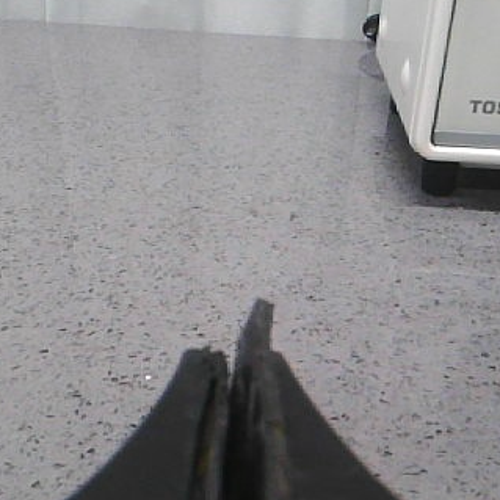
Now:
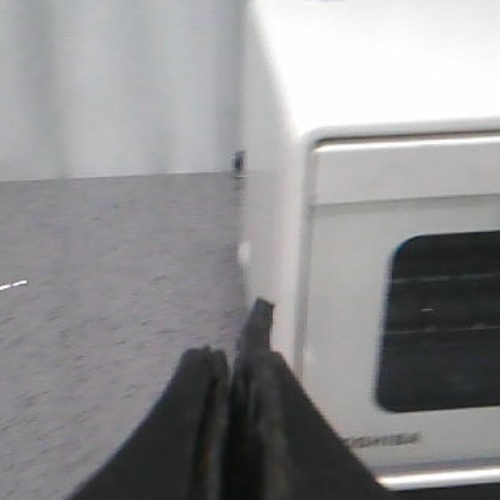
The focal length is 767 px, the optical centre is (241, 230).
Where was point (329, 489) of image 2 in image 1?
on the gripper
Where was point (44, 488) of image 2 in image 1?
[189, 168]
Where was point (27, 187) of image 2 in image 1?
[167, 34]
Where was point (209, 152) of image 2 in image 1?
[339, 21]
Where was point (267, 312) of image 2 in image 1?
on the gripper
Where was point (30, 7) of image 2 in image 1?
out of view
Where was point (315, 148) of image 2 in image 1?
out of view
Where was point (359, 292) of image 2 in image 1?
out of view
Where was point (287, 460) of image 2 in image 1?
on the gripper
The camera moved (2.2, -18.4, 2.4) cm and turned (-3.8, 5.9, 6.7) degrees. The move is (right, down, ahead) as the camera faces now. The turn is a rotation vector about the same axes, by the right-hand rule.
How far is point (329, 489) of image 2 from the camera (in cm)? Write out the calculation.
Same point in image 1: it moves with the camera, so can't triangulate
Depth by eye ≈ 7.8 cm
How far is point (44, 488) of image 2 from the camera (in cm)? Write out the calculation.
Same point in image 1: (189, 168)
Lens distortion: small
Corrected for the turn = (189, 168) rotated by (3.8, -5.9, -6.7) degrees = (98, 127)
Disparity in y = 127 - 488 = -361 px
Pixels from centre = 127 - 230 = -103 px
Depth = (focal length · move down - pixels from centre · move ahead) / disparity = (767 · (-18.4) - (-103) · 2.4) / (-361) = (-14112.8 - (-247.2)) / (-361) = -13865.6 / (-361) = 38.4 cm
